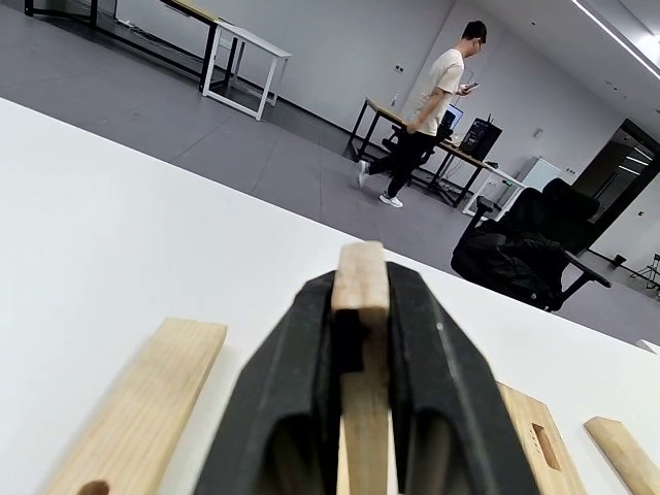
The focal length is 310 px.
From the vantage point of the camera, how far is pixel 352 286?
0.075m

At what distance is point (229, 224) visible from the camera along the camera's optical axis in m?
0.369

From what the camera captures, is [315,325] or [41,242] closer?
[315,325]

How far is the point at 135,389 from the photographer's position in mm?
168

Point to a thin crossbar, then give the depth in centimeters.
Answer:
(362,269), 8.2 centimeters

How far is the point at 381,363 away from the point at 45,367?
0.204m

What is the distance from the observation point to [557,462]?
240 millimetres

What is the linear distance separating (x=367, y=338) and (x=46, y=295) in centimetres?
24.4

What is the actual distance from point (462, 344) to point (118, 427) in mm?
172

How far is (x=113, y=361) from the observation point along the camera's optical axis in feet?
0.630

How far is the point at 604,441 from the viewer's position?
32.3 centimetres

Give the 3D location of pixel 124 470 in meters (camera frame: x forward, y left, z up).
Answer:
(0.139, 0.098, -0.092)

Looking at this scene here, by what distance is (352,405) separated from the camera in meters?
0.076

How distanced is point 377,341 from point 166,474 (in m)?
0.159

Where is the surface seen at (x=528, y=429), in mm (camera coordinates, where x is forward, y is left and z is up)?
(256, -150, -136)

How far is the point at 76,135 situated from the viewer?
37.0 centimetres

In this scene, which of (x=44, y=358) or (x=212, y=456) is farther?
(x=44, y=358)

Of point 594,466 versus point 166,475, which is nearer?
point 166,475
